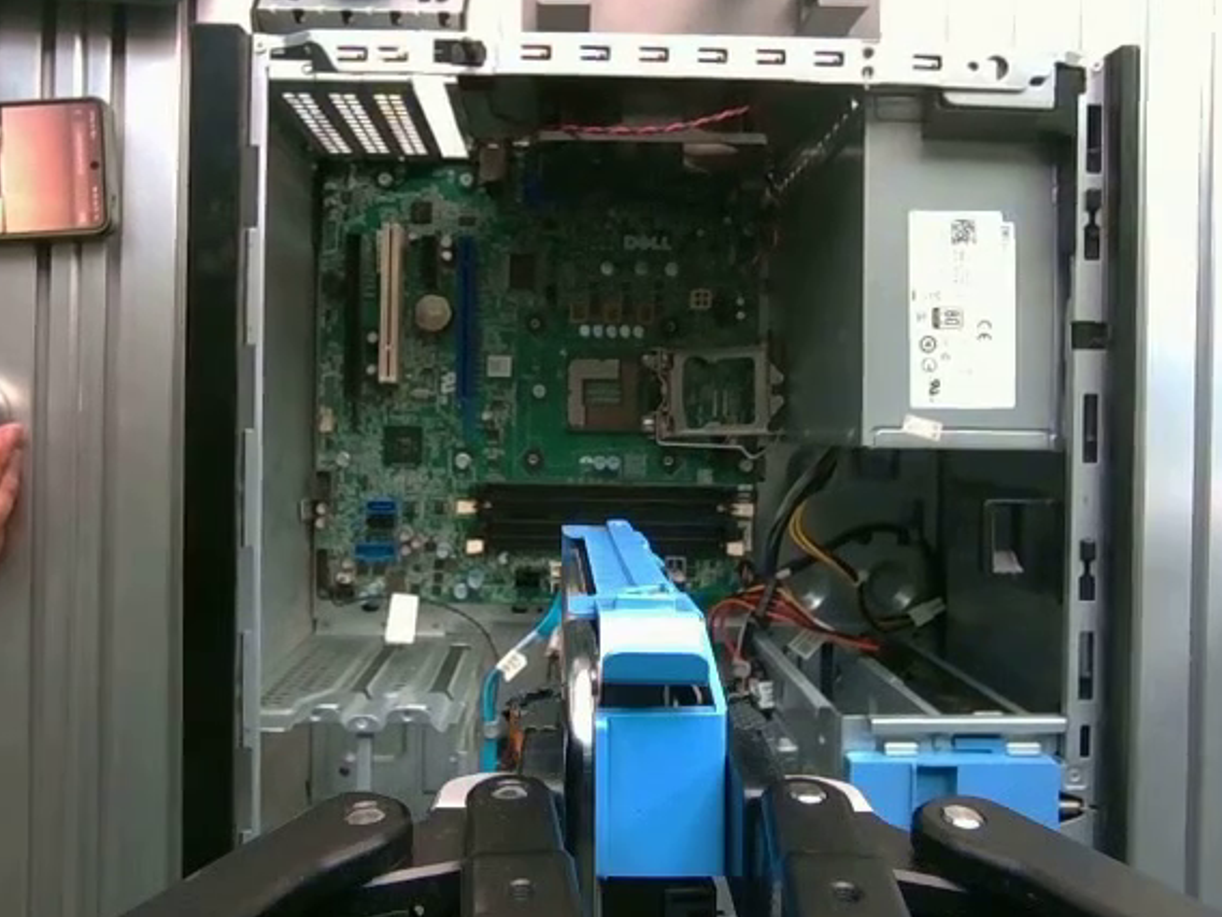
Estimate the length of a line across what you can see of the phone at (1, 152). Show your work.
Physical size ≈ 7.4 cm
Opposite edges: (0, 104), (5, 237)
Size in the image = sqrt((5 - 0)^2 + (237 - 104)^2) = 133 px
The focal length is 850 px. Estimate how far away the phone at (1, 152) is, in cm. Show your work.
Depth = focal length * physical size / size in the image = 850 * 7.4 / 133 = 47.3 cm
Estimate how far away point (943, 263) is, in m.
0.332
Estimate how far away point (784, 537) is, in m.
0.478
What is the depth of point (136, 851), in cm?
48.0
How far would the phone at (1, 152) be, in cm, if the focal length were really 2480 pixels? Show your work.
Depth = focal length * physical size / size in the image = 2480 * 7.4 / 133 = 138.0 cm
